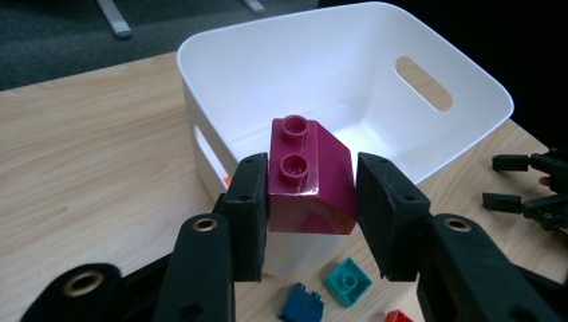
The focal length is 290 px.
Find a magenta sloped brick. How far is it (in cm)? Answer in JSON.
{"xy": [310, 168], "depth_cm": 9.7}
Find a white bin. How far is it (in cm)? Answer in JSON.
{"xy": [332, 65], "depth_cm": 35.2}
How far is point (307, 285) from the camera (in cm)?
27.8
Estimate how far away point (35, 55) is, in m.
1.176
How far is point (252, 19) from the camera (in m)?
1.643
